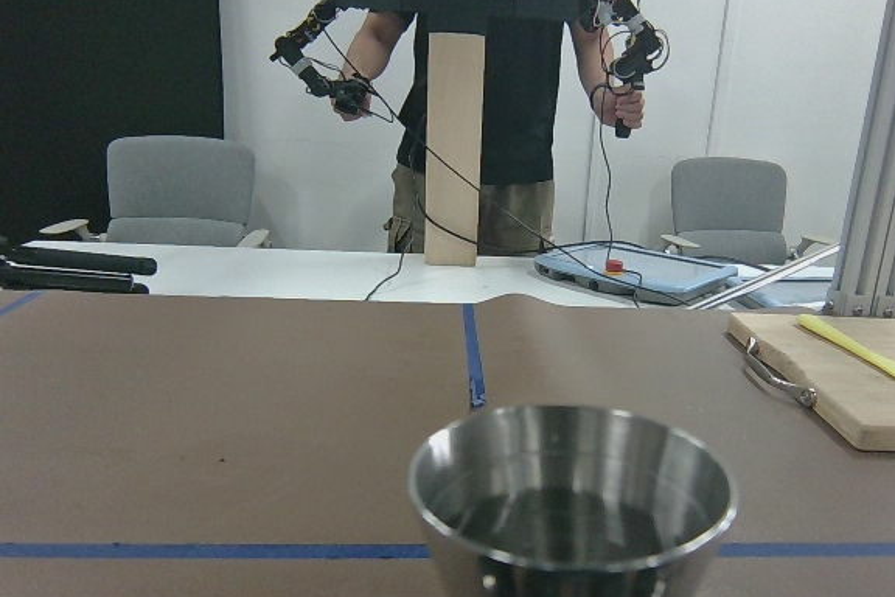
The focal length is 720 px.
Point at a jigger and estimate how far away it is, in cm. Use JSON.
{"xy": [572, 534], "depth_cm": 23.9}
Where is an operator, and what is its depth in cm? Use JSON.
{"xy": [521, 114], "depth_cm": 156.3}
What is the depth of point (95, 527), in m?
0.331
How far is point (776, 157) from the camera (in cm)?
264.8
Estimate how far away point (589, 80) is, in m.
1.461
